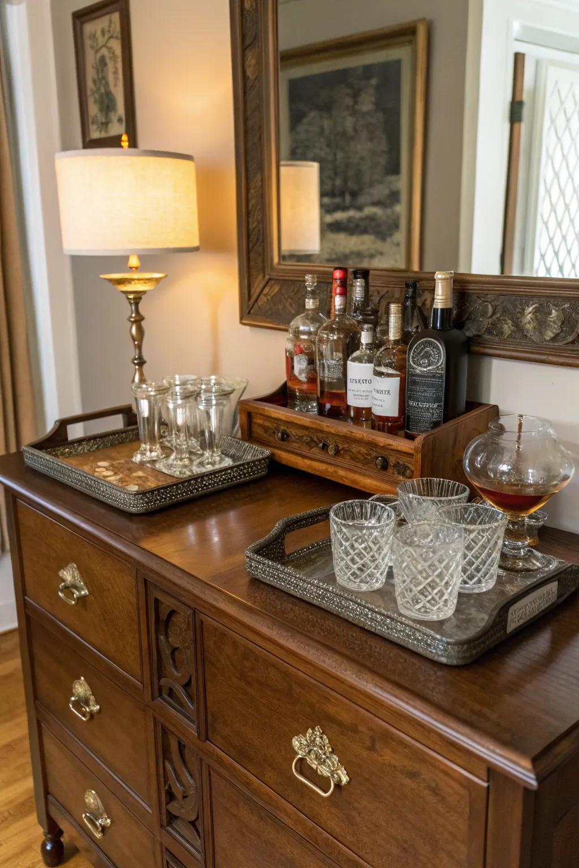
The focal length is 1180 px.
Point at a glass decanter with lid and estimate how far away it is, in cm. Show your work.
Pixel: (518, 478)
Endpoints: (515, 416), (522, 568)
Apparent span = sqrt((522 - 515)^2 + (568 - 416)^2) = 152 px
Physical span ≈ 22.4 cm
Depth = focal length * physical span / apparent span = 1180 * 22.4 / 152 = 173.9 cm
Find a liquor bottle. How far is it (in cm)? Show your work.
Pixel: (436, 365)
Endpoints: (429, 430), (448, 272)
Apparent span = sqrt((448 - 429)^2 + (430 - 272)^2) = 159 px
Physical span ≈ 24.9 cm
Depth = focal length * physical span / apparent span = 1180 * 24.9 / 159 = 184.8 cm
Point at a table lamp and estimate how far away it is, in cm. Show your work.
Pixel: (128, 216)
Endpoints: (115, 148), (146, 380)
Apparent span = sqrt((146 - 115)^2 + (380 - 148)^2) = 234 px
Physical span ≈ 44.0 cm
Depth = focal length * physical span / apparent span = 1180 * 44.0 / 234 = 221.9 cm
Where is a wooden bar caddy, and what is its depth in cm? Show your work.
Pixel: (360, 443)
Endpoints: (242, 433), (463, 452)
Apparent span = sqrt((463 - 242)^2 + (452 - 433)^2) = 222 px
Physical span ≈ 35.9 cm
Depth = focal length * physical span / apparent span = 1180 * 35.9 / 222 = 190.8 cm
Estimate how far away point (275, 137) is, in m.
2.231
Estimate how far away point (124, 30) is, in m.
2.604
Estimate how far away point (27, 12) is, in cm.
284.2
